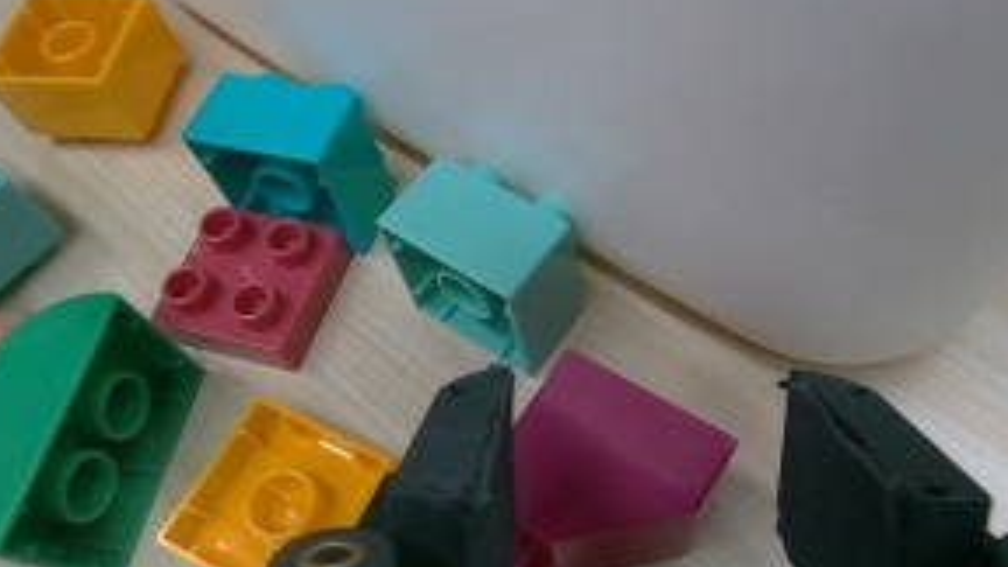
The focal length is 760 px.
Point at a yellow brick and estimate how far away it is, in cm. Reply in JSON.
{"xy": [271, 491], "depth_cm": 14.0}
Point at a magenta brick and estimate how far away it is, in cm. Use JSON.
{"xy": [614, 467], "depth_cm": 9.7}
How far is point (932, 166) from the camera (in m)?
0.091
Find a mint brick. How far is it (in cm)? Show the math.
Location: (481, 281)
Edges: (398, 196), (576, 314)
Apparent size = √((576 − 398)² + (314 − 196)²) = 214 px
True size ≈ 4.1 cm
Distance from the camera = focal length × true size ÷ apparent size = 760 × 4.1 ÷ 214 = 14.6 cm
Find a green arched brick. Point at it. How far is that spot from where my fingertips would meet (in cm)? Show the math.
Where the fingertips would meet: pixel (643, 421), depth ≈ 11.2 cm
Green arched brick: pixel (54, 439), depth ≈ 12.4 cm
Forward = object depth − fingertip depth = 12.4 − 11.2 = 1.2 cm
Right of the fingertips ≈ -9.6 cm
Down from the fingertips ≈ 0.4 cm
Straight-line distance = √(forward² + right² + down²) = √(1.2² + (-9.6)² + 0.4²) = 9.7 cm
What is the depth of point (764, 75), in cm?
9.1
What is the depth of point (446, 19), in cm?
12.2
